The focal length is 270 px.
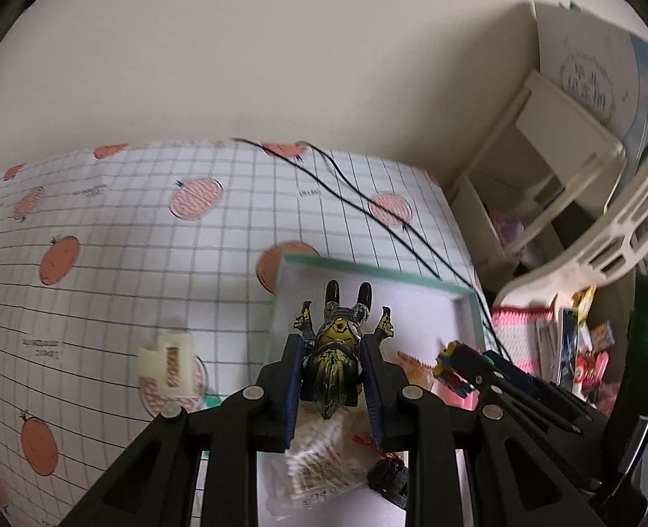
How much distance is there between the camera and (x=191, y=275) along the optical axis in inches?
9.74

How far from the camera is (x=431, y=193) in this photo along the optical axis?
0.420m

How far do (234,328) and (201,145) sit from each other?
27.8 cm

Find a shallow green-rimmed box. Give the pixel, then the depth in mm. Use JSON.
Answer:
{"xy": [365, 270], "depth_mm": 275}

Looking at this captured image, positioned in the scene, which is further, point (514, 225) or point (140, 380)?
point (514, 225)

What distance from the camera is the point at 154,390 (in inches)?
7.17

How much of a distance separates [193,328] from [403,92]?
0.436 meters

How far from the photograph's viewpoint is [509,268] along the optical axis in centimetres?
38.6

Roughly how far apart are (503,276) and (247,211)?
42.5 cm

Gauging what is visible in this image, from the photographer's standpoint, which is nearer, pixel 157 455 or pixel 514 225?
pixel 157 455

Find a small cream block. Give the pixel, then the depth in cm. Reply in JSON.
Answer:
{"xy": [170, 358], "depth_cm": 17.9}

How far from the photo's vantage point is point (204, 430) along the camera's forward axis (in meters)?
0.062

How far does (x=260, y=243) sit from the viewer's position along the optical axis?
28.6cm

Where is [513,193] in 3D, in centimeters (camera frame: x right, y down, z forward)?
(45.8, -17.5, 52.3)

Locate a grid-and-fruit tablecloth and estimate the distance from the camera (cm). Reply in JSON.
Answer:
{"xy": [111, 257], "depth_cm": 22.9}

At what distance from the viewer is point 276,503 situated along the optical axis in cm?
15.6

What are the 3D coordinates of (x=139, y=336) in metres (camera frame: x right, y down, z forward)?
(-0.172, 0.065, 0.202)

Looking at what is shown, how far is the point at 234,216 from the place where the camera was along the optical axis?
296mm

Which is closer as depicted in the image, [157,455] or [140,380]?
[157,455]

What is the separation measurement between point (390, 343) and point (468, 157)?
0.428 meters
